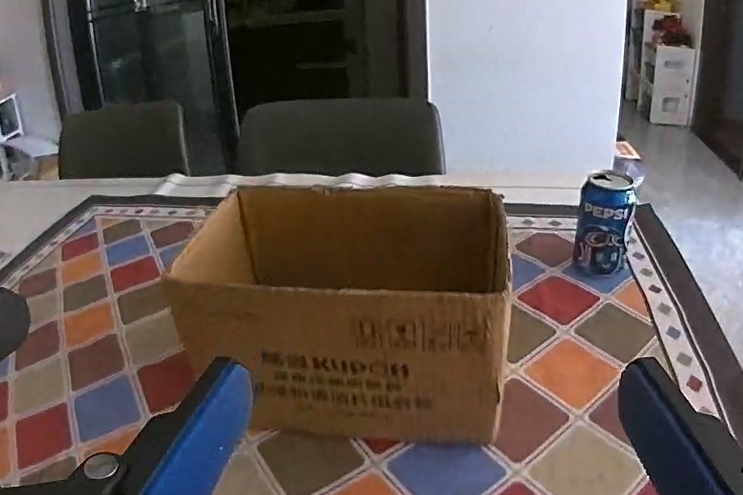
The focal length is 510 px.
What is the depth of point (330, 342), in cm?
31.0
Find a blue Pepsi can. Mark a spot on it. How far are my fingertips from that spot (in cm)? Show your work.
Where the fingertips would meet: at (438, 357), depth ≈ 12.9 cm
Blue Pepsi can: at (607, 205), depth ≈ 51.1 cm
Forward = object depth - fingertip depth = 51.1 - 12.9 = 38.2 cm
Right of the fingertips ≈ 18.0 cm
Down from the fingertips ≈ -5.0 cm
Straight-line distance = √(forward² + right² + down²) = √(38.2² + 18.0² + (-5.0)²) = 42.5 cm
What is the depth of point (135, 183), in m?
0.848
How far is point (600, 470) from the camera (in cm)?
33.0
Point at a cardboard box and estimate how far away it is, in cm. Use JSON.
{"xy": [361, 305], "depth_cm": 29.3}
